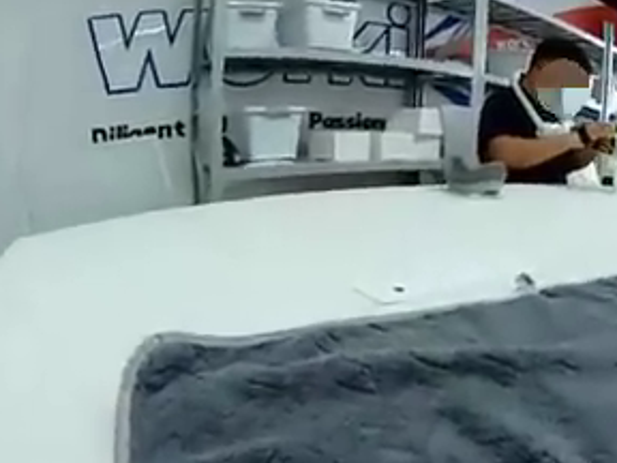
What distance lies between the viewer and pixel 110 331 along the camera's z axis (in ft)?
1.17

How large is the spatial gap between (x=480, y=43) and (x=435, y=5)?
2.563 ft

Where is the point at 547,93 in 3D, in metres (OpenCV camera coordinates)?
(0.817, -0.533, 1.411)

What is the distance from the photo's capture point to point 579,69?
4.425 feet

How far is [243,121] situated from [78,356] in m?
2.04

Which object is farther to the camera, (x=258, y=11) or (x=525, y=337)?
(x=258, y=11)

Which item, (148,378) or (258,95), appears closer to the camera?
(148,378)

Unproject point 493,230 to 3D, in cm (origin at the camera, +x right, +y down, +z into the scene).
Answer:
(28.2, -0.7, 65.4)

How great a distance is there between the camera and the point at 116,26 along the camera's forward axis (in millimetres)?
2151

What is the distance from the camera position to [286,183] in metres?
2.74

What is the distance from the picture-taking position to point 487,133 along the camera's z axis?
146.9cm

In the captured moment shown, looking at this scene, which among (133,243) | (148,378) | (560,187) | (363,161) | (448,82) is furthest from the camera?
(448,82)

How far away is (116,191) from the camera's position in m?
2.14

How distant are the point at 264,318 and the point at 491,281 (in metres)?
0.23

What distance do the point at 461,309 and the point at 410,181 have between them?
2794mm

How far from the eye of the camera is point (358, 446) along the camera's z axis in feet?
0.63

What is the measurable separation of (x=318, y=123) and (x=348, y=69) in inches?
16.10

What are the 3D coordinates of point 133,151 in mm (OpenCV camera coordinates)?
(-864, -414, 2088)

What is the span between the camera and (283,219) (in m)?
0.75

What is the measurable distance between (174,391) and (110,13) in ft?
8.25

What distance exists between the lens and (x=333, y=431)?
204 millimetres

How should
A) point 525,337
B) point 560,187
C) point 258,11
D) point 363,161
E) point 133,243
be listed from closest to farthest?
1. point 525,337
2. point 133,243
3. point 560,187
4. point 258,11
5. point 363,161

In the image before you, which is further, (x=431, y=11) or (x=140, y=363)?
(x=431, y=11)
